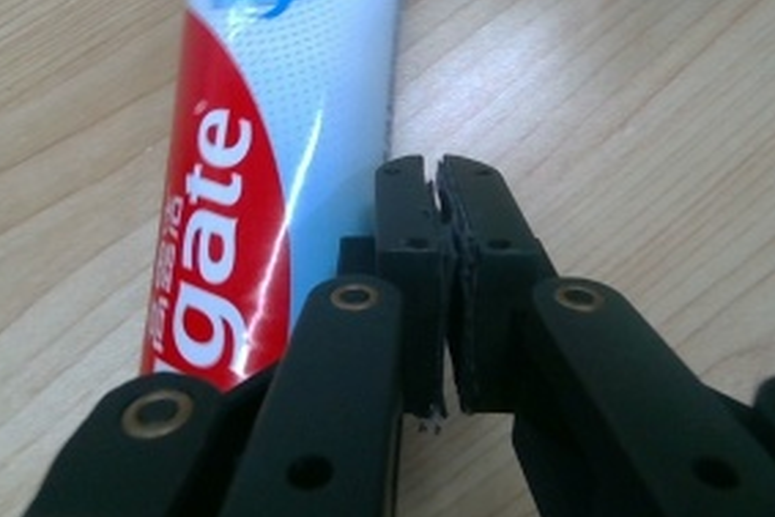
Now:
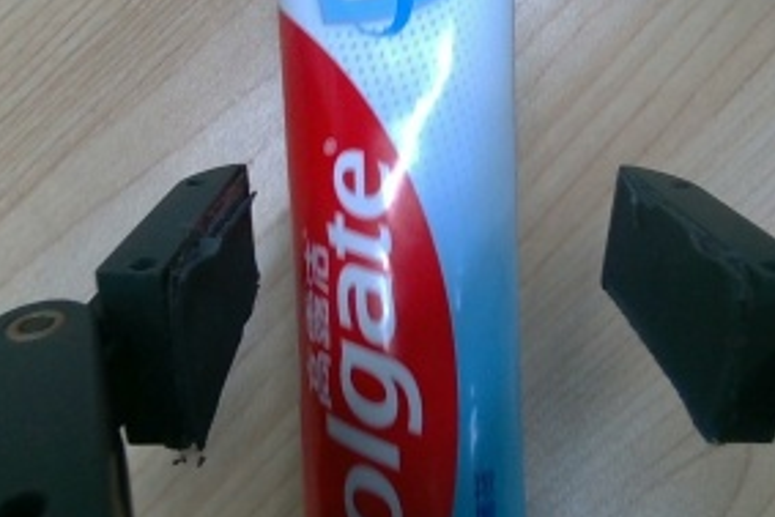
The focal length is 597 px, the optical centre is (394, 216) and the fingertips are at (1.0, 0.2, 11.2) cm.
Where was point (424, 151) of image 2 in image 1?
[284, 110]
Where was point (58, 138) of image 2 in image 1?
out of view
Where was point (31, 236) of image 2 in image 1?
out of view
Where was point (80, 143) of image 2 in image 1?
out of view
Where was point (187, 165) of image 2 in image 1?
[89, 146]
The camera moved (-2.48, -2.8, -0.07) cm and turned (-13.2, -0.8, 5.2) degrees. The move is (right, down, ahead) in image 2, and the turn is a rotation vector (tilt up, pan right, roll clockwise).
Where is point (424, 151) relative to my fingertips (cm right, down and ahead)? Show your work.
Same point in image 1: (284, 110)
Lens distortion: small
Corrected for the turn = (284, 110) rotated by (13.2, 0.8, -5.2) degrees = (269, -29)
Disparity in y = -29 - 151 = -180 px
Pixels from centre = -29 - 216 = -245 px
Depth = (focal length × move down - pixels from centre × move ahead) / disparity = (597 × (-2.8) - (-245) × (-0.07)) / (-180) = (-1671.6 - 17.15) / (-180) = -1688.75 / (-180) = 9.4 cm
Right of the camera = (x - centre x) × depth / focal length = (424 - 394) × 9.4 / 597 = 0.5 cm
Down from the camera = (y - centre y) × depth / focal length = (151 - 216) × 9.4 / 597 = -1.0 cm
From the fingertips = (right, down, depth) - fingertips = (0.5, -1.0, 9.4) - (1.0, 0.2, 11.2) = (-0.5, -1.2, -1.8) cm
Would closing now pinch that exact spot? maybe
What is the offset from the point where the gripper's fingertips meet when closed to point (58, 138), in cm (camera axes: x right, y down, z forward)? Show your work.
Same point in image 1: out of view, so can't triangulate
Depth by eye ≈ 12.6 cm
Right of the camera = (x - centre x) × depth / focal length = (58 - 394) × 12.6 / 597 = -7.1 cm
Down from the camera = (y - centre y) × depth / focal length = (138 - 216) × 12.6 / 597 = -1.6 cm
From the fingertips = (right, down, depth) - fingertips = (-7.1, -1.6, 12.6) - (1.0, 0.2, 11.2) = (-8.1, -1.8, 1.4) cm
Would closing now pinch that exact spot? no
